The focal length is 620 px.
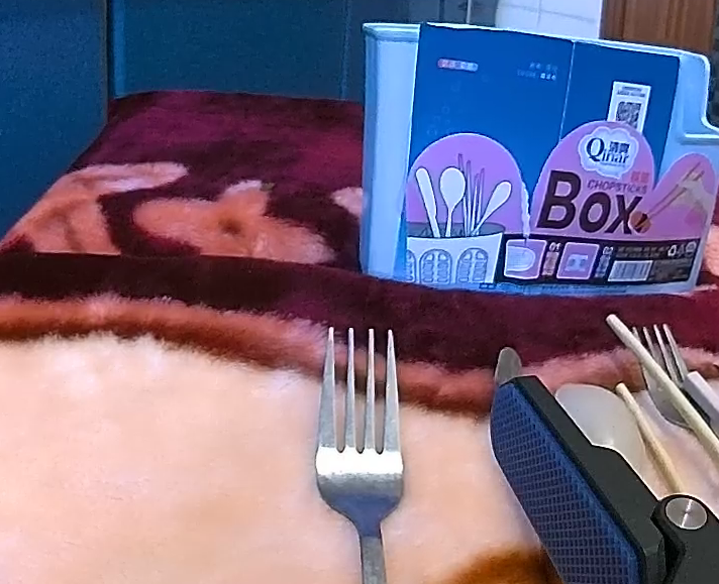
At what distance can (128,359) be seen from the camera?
0.210 m

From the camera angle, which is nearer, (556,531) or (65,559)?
(556,531)

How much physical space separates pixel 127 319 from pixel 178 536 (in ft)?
0.339

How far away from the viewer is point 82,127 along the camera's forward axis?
1.929ft

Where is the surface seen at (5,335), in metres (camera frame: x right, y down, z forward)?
(-0.132, 0.020, 0.209)

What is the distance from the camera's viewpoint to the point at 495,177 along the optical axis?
0.256 meters

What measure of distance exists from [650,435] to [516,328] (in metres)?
0.074

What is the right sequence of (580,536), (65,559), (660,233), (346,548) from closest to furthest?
(580,536) → (65,559) → (346,548) → (660,233)

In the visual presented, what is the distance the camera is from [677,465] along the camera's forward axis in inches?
7.45

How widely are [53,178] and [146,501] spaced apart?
52.0 cm

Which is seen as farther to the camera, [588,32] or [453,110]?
[588,32]

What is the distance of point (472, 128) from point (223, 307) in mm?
123

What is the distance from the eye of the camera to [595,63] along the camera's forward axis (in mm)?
233

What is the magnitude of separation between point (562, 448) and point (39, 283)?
0.223m

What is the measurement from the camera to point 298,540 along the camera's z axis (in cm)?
15.7

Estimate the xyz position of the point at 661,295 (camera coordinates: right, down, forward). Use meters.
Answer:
(0.154, 0.006, 0.290)

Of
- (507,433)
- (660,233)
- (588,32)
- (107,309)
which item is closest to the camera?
(507,433)

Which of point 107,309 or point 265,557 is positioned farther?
point 107,309

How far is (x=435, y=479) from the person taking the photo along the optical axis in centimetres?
18.2

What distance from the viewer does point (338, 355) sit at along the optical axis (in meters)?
0.226

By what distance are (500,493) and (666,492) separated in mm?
58

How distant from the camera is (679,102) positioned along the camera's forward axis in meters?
0.246

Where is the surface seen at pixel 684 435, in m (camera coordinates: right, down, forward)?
(0.120, 0.055, 0.203)
